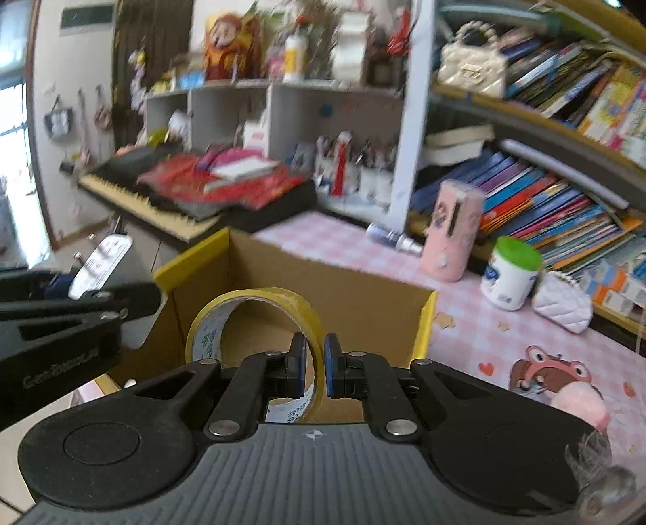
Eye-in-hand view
Along the optical axis, what's the offset from the spot at pixel <211, 372> to the spot at pixel <408, 82> (cm)? Just the number.
=> 37.3
Estimate how far from the lens the small bottle seen at <394, 236> is. (in cm) Just the number.
=> 56.7
Depth difference? the spot at pixel <451, 200> vs. the charger seen at <101, 262>. (in cm) Just the number.
=> 30.4
From where this photo was taken, how far away is the spot at pixel <156, 149> (cm)? Just the number.
=> 101.0
